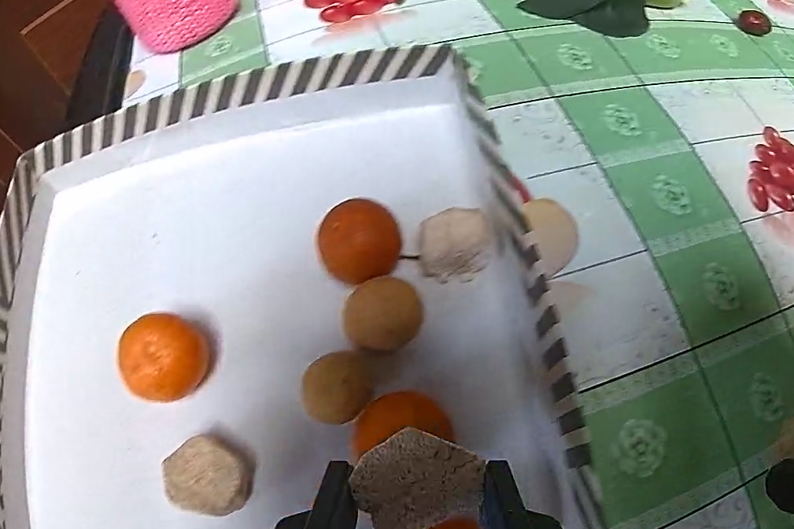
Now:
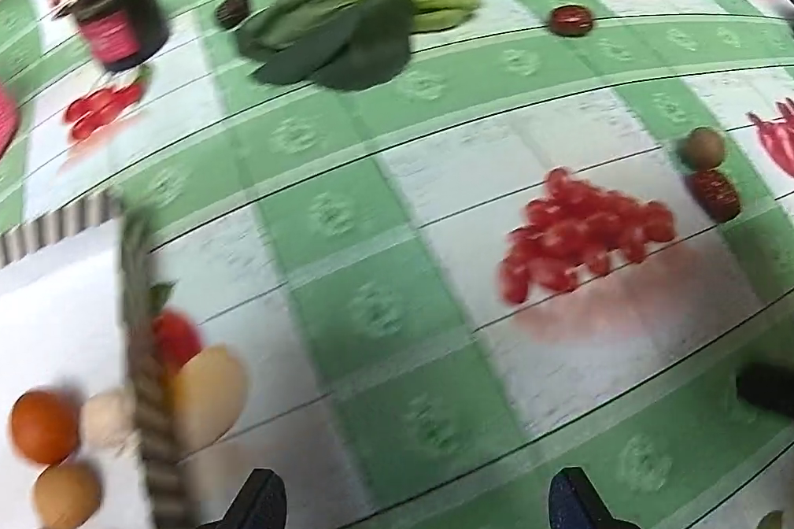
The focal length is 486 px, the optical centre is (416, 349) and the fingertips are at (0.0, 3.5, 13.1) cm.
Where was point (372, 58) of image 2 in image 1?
[620, 16]
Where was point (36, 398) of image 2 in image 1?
[370, 204]
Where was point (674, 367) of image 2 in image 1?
out of view
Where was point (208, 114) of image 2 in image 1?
[483, 25]
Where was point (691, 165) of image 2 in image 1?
out of view
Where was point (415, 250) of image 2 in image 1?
[693, 159]
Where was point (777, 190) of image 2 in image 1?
out of view
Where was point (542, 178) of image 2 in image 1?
[760, 130]
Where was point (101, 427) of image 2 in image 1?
[462, 238]
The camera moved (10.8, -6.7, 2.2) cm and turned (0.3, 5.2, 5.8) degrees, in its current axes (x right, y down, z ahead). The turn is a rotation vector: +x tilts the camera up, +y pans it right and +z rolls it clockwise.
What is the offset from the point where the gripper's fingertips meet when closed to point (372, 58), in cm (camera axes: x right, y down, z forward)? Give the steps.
Same point in image 1: (620, 16)
Lens distortion: too large to triangulate
Estimated depth ≈ 21.8 cm
Right of the camera ≈ -2.3 cm
Down from the camera ≈ -15.0 cm
From the fingertips = (right, down, depth) − fingertips = (-2.3, -15.0, 21.8) − (0.0, 3.5, 13.1) = (-2.3, -18.5, 8.7) cm
Between the fingers? no
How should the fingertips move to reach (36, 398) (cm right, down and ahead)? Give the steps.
Same point in image 1: (370, 204)
Lens distortion: too large to triangulate
Estimated depth ≈ 14.3 cm
Right of the camera ≈ -14.5 cm
Down from the camera ≈ 1.9 cm
From the fingertips = (right, down, depth) − fingertips = (-14.5, 1.9, 14.3) − (0.0, 3.5, 13.1) = (-14.5, -1.6, 1.2) cm
Between the fingers? no
